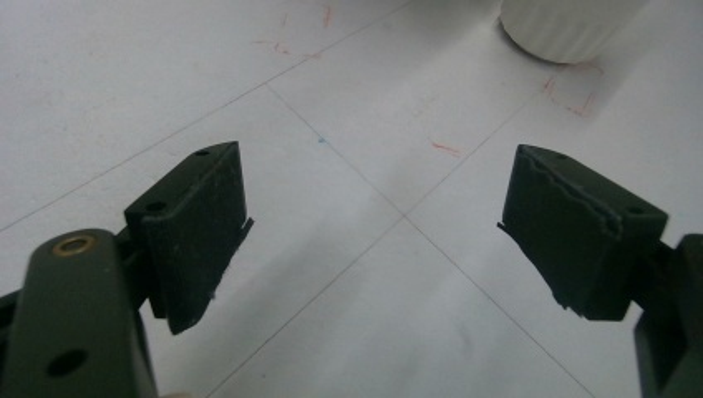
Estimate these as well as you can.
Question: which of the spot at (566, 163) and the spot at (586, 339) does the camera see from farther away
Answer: The spot at (586, 339)

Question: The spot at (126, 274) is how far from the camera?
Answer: About 6.9 centimeters

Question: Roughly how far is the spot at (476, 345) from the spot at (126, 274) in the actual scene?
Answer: About 11.3 centimeters

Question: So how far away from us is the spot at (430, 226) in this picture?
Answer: About 14.9 centimeters

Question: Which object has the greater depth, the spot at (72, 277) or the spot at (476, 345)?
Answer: The spot at (476, 345)

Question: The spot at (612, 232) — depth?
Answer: About 6.4 centimeters

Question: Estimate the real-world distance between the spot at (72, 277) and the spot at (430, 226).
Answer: About 11.8 centimeters

